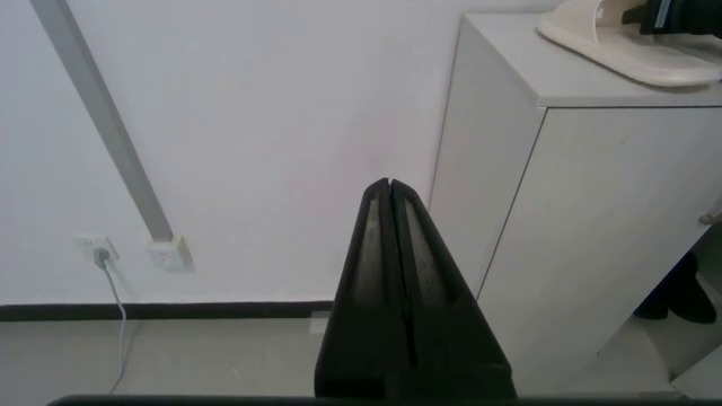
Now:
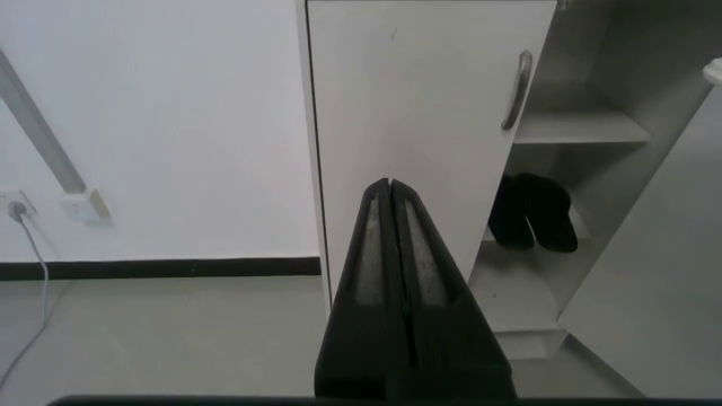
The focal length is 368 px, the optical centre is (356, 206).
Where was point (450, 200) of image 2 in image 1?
[614, 281]
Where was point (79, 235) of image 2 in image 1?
[159, 279]
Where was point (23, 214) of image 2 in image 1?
[106, 260]
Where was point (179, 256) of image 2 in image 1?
[258, 298]
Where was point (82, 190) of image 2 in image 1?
[170, 238]
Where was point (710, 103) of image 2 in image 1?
out of view
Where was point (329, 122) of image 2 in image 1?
[526, 220]
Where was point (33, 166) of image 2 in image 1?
[125, 216]
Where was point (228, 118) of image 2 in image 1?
[336, 171]
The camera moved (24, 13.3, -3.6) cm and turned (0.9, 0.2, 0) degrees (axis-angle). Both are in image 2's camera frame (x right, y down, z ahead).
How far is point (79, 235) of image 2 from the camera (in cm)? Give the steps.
In image 1: (159, 279)
Lens distortion: small
With the camera's turn undone = (159, 279) rotated by (-0.9, -0.2, 0) degrees = (157, 285)
Disparity in x = 157 - 79 = 78 px
Pixels from centre = 157 - 356 = -199 px
Depth = (focal length * move right - pixels from centre * move ahead) / disparity = (368 * 24 - (-199) * (-3.6)) / 78 = (8832 - 716.4) / 78 = 8115.6 / 78 = 104.0 cm
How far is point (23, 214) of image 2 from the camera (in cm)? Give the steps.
In image 1: (106, 260)
Lens distortion: small
With the camera's turn undone = (106, 260) rotated by (-0.9, -0.2, 0) degrees = (104, 266)
Disparity in x = 104 - 23 = 81 px
Pixels from centre = 104 - 356 = -252 px
Depth = (focal length * move right - pixels from centre * move ahead) / disparity = (368 * 24 - (-252) * (-3.6)) / 81 = (8832 - 907.2) / 81 = 7924.8 / 81 = 97.8 cm
